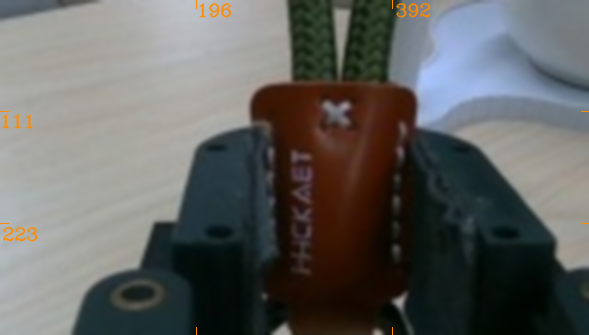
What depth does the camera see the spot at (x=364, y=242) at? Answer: about 97mm
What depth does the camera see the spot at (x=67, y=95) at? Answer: about 383mm
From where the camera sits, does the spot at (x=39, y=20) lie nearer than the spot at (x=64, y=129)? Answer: nope
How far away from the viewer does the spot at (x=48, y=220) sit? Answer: about 293mm
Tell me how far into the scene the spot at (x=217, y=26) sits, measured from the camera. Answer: about 472mm
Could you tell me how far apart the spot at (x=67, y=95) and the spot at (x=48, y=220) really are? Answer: about 113mm
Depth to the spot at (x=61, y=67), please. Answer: about 409mm
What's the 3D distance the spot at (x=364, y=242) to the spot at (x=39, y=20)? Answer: about 428mm
